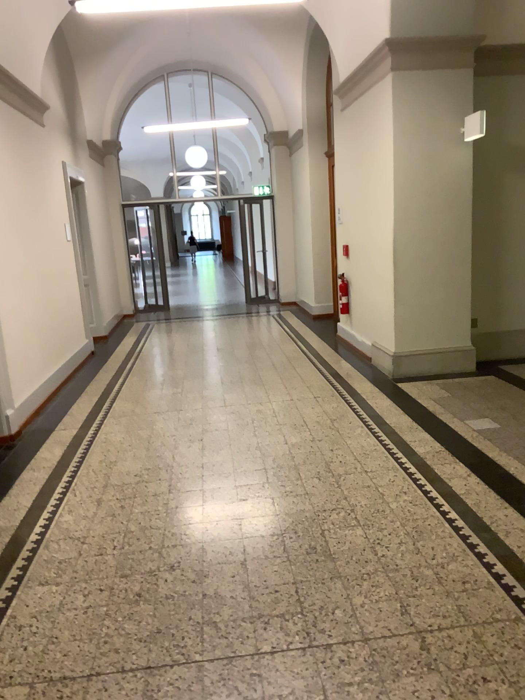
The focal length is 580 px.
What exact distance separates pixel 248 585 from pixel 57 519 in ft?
4.20

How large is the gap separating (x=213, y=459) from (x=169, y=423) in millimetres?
873

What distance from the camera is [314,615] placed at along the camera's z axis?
7.50ft

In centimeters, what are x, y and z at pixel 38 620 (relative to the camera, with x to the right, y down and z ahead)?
(-92, 111, 236)

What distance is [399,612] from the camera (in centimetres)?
227

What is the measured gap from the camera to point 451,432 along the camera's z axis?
411 cm

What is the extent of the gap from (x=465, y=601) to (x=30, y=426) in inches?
152

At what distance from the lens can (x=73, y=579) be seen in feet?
8.60

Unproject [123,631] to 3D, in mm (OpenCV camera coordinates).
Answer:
(-548, 1107, 2260)

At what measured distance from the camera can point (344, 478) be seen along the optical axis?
348 cm

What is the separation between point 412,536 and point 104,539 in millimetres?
1545

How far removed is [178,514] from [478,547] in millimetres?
1543

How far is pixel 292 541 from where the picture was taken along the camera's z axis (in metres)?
2.82

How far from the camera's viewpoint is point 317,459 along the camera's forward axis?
149 inches

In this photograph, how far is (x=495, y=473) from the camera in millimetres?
3420

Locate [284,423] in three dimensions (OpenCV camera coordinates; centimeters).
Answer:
(16, 59, 449)

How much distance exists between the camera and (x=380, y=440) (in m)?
4.05
